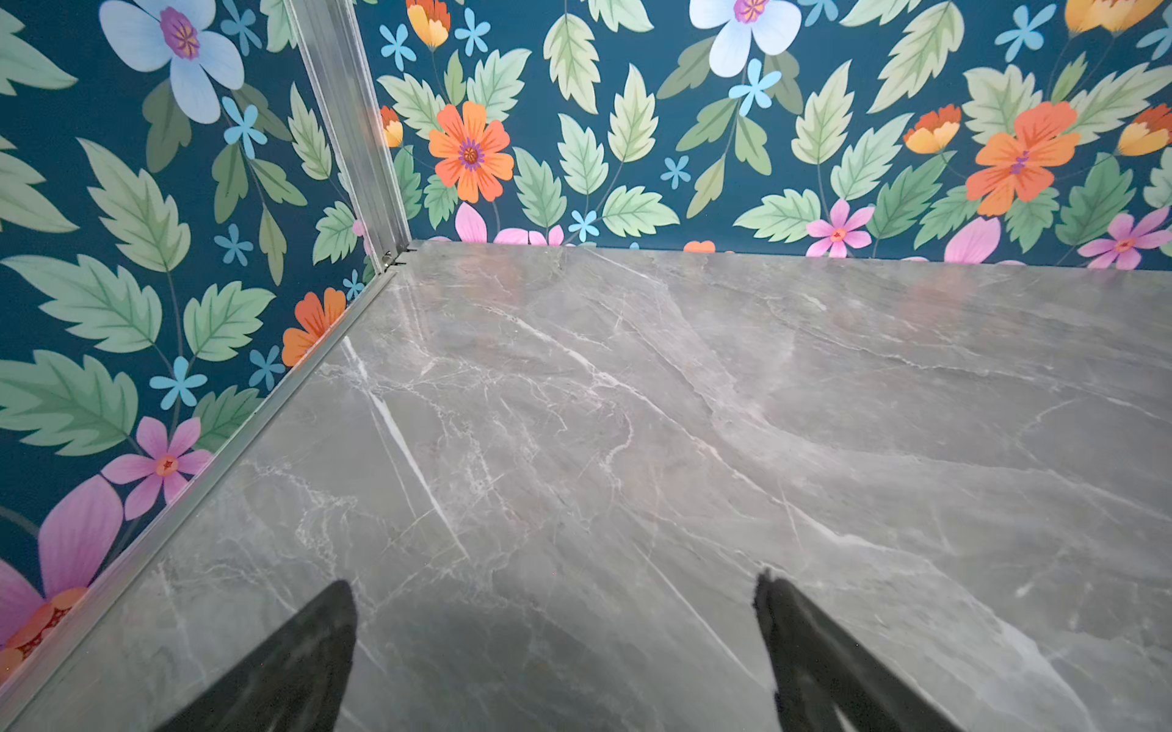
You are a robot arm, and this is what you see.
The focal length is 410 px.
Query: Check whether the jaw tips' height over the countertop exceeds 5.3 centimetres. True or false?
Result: True.
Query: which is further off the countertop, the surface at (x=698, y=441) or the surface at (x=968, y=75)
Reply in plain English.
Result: The one that's higher is the surface at (x=968, y=75).
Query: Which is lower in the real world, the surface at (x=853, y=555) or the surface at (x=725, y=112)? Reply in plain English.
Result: Of the surface at (x=853, y=555) and the surface at (x=725, y=112), the surface at (x=853, y=555) is lower.
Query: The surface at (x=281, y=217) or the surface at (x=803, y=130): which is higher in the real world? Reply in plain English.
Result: The one that's higher is the surface at (x=803, y=130).
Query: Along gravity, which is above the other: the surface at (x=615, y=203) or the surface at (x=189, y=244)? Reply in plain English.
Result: Of the surface at (x=615, y=203) and the surface at (x=189, y=244), the surface at (x=189, y=244) is higher.
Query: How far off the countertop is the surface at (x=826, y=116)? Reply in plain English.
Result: Measured up from the countertop, the surface at (x=826, y=116) is at 10.1 centimetres.
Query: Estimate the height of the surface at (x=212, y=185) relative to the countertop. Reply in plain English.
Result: Measured up from the countertop, the surface at (x=212, y=185) is at 9.4 centimetres.
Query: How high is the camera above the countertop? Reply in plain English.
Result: The lens's height over the countertop is 18.6 centimetres.
